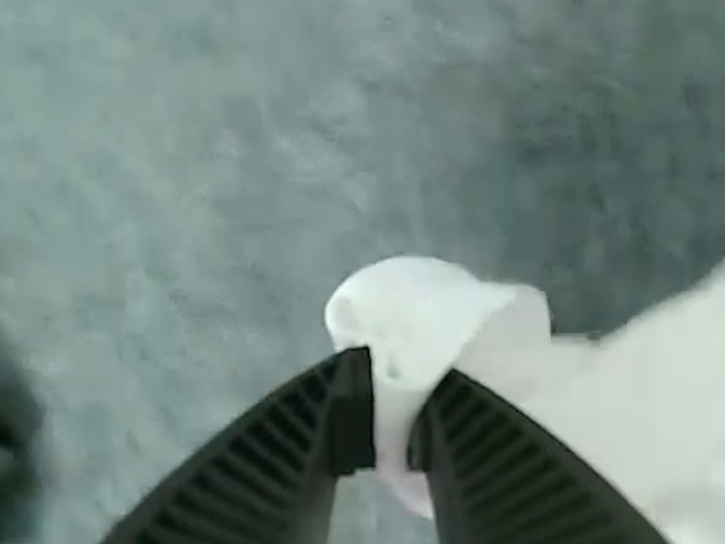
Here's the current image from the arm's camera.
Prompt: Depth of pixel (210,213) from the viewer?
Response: ~173 millimetres

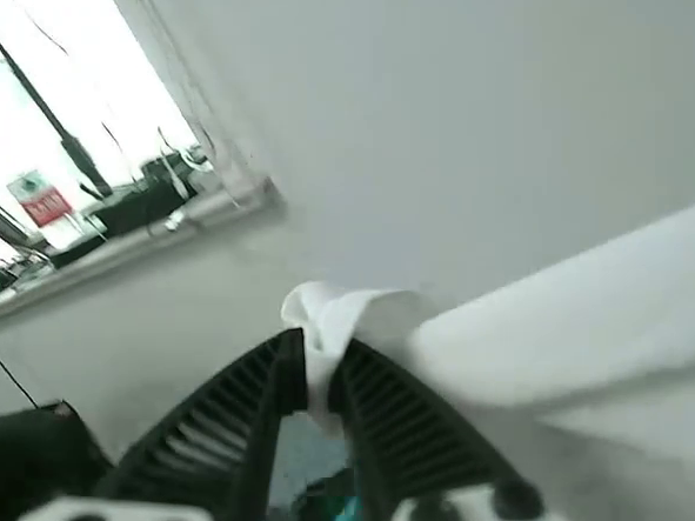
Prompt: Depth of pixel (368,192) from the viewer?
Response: ~568 millimetres

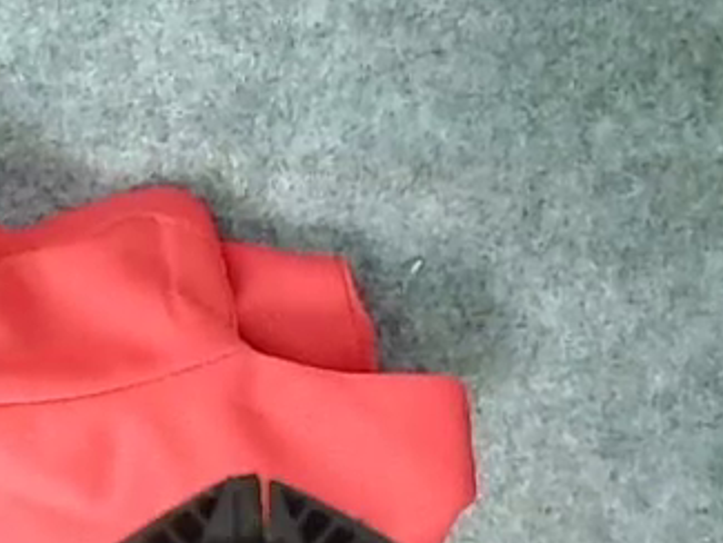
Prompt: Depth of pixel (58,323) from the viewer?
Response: ~165 millimetres

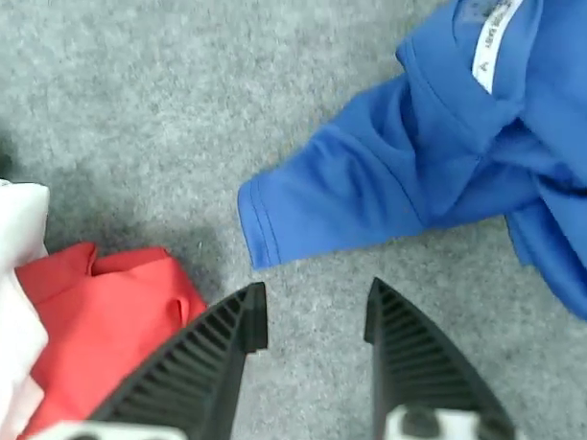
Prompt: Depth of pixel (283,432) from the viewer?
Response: ~243 millimetres

